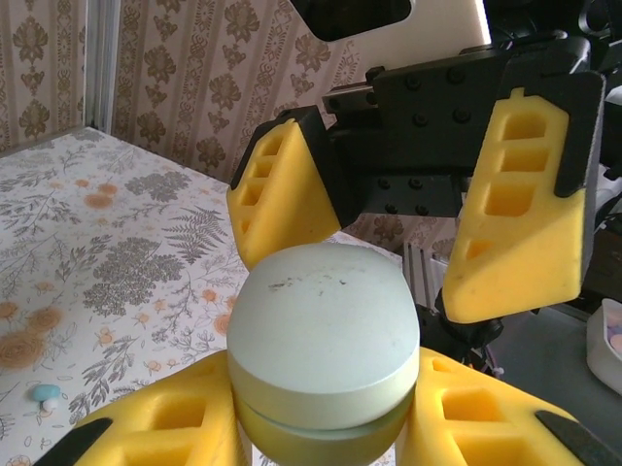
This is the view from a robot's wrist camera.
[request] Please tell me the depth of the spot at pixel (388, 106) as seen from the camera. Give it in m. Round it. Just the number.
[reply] 0.15
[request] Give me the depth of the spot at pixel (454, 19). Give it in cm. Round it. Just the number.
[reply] 13
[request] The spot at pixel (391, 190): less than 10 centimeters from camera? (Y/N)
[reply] N.
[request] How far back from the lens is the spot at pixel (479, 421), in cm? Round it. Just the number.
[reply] 7
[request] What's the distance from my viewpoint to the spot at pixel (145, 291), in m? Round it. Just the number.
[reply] 0.49
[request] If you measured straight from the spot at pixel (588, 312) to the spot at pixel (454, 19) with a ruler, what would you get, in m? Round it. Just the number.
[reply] 0.99
